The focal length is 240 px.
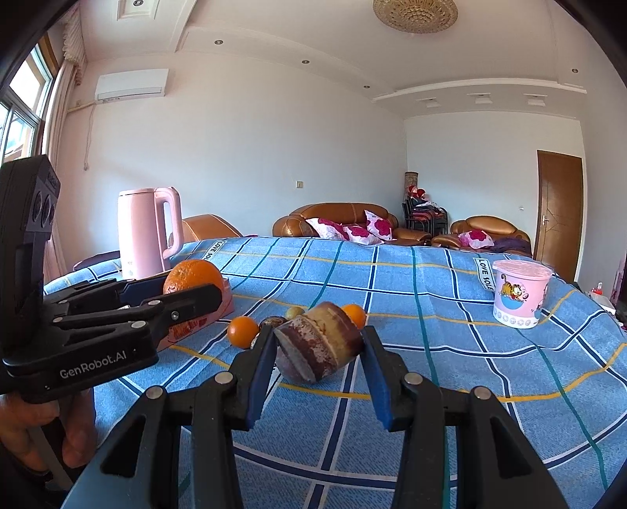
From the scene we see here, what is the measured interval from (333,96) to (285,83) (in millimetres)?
827

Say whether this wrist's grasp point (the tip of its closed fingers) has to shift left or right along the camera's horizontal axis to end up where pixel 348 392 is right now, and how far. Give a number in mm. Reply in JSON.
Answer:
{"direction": "right", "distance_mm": 26}

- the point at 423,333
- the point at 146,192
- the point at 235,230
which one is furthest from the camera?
the point at 235,230

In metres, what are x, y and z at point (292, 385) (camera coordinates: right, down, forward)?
(-0.021, 0.103, 0.194)

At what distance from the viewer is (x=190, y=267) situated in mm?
145

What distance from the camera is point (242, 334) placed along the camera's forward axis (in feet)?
0.790

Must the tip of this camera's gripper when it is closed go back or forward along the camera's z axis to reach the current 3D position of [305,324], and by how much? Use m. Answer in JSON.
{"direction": "back", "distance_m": 0.025}

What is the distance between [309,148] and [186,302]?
318.0 centimetres

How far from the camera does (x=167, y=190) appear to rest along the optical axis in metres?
0.457

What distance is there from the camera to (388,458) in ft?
0.379

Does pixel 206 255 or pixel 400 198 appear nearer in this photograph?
pixel 206 255

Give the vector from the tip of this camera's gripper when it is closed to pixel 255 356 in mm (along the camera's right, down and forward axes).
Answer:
(-24, -3, -43)

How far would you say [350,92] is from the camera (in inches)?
119.41

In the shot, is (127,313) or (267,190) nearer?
(127,313)

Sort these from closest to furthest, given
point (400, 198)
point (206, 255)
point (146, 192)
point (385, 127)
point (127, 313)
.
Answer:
point (127, 313) < point (146, 192) < point (206, 255) < point (385, 127) < point (400, 198)

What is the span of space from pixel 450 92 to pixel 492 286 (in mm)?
3939

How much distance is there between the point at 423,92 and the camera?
2779mm

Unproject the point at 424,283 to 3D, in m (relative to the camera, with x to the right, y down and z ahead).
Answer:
(0.195, 0.025, 0.403)

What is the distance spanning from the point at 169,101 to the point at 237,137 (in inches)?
36.04

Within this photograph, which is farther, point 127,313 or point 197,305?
point 197,305

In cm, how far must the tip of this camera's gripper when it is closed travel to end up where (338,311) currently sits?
2.9

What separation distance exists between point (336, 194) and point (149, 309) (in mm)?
3388

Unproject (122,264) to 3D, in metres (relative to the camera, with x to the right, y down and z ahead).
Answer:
(-0.486, -0.012, 0.456)

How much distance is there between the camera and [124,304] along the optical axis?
133 mm

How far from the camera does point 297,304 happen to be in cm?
35.8

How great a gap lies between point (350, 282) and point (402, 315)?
0.130 meters

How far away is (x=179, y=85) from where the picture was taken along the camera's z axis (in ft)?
5.481
